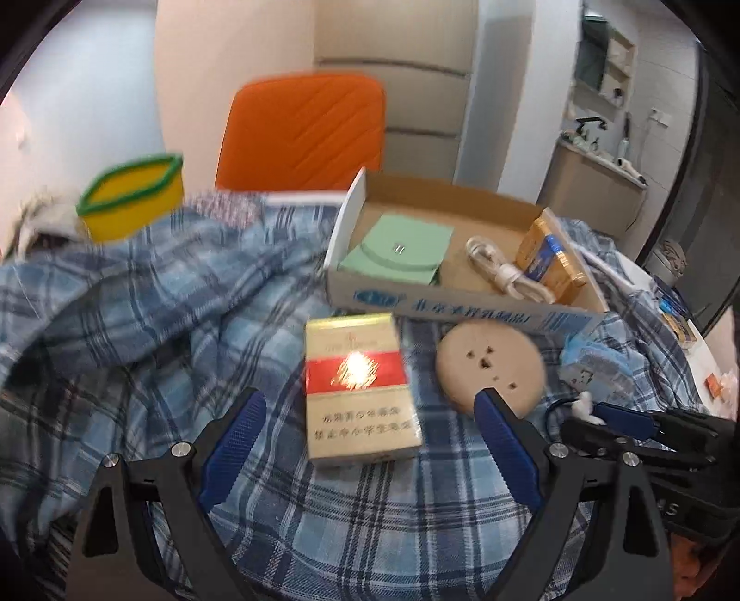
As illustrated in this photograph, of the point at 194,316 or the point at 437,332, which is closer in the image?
the point at 194,316

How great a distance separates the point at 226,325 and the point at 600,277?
15.25 inches

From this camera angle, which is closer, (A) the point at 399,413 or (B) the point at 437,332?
(A) the point at 399,413

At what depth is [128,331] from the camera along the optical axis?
12.4 cm

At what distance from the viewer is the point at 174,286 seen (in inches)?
6.63

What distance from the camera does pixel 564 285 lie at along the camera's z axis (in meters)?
0.20

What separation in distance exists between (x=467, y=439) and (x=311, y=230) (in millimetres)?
242

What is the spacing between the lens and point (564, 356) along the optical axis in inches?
6.96

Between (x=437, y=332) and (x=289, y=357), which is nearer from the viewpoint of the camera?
(x=289, y=357)

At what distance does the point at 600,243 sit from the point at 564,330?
258 mm

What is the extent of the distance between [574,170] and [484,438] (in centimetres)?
143.2

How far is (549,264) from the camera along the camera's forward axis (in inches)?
8.58

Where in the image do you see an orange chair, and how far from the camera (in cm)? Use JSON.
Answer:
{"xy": [303, 134], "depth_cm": 46.5}

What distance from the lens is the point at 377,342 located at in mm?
168

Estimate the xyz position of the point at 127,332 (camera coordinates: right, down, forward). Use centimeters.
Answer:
(-14.4, 1.2, 12.3)

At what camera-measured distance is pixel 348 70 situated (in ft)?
2.14

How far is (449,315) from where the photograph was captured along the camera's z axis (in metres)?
0.21

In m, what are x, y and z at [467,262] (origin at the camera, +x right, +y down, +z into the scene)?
(0.096, -0.049, 0.269)
